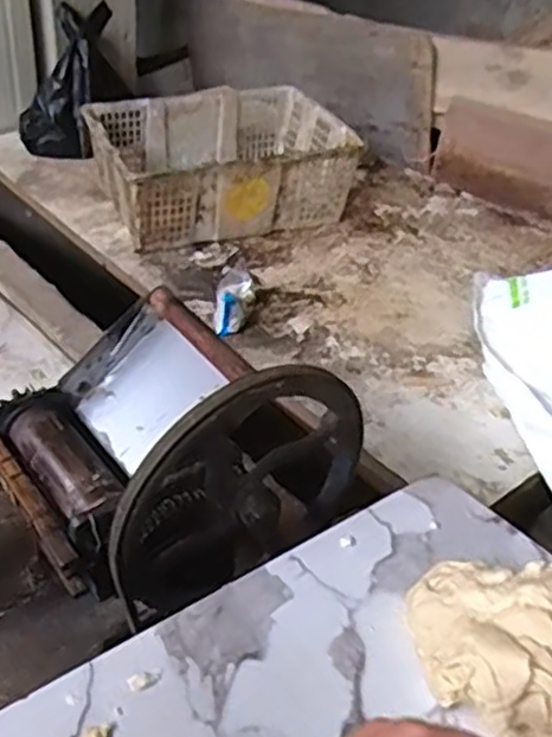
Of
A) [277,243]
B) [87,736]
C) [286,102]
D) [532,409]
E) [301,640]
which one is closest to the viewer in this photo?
[87,736]

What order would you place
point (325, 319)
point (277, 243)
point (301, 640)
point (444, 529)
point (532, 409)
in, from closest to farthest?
point (301, 640), point (444, 529), point (532, 409), point (325, 319), point (277, 243)

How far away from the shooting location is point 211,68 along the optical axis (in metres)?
2.159

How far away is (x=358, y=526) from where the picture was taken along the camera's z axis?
2.204 feet

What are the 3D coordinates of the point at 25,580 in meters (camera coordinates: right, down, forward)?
(-0.280, 0.236, 0.843)

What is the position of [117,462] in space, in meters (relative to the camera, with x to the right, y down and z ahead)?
(-0.153, 0.091, 0.743)

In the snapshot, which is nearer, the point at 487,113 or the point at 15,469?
the point at 15,469

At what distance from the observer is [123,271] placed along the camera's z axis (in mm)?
1430

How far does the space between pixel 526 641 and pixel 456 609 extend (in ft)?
0.162

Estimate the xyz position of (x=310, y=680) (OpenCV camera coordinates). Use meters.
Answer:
(0.023, 0.217, 0.545)

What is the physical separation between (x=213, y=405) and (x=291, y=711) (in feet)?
0.722

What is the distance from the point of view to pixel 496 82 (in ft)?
5.361

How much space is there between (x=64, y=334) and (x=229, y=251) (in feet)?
1.213

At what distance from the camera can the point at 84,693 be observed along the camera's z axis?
52.0 centimetres

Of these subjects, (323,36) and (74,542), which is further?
(323,36)

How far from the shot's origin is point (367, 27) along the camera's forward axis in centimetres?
180.6

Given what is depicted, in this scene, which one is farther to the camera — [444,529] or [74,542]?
[444,529]

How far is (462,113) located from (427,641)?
4.592ft

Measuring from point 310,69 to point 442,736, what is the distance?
5.855ft

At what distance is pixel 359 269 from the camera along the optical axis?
1455 mm

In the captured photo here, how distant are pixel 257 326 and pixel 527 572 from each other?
30.15 inches

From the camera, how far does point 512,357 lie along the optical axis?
1.115 meters

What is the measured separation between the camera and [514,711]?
19.74 inches
